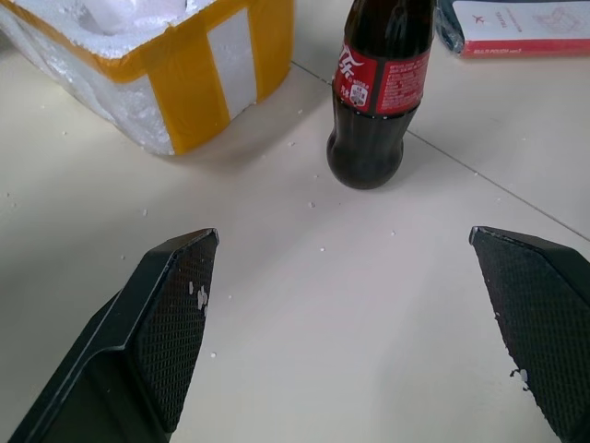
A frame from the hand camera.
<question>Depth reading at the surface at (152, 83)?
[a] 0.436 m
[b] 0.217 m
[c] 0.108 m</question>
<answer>b</answer>
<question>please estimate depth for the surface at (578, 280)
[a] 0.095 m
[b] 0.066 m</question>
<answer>b</answer>
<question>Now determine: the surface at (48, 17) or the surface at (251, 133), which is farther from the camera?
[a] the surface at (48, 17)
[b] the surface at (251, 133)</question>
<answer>b</answer>
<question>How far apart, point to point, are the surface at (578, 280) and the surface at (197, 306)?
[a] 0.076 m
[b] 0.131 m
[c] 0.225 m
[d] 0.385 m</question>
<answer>a</answer>
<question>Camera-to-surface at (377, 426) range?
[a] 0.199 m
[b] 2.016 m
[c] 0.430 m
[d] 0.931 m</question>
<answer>a</answer>
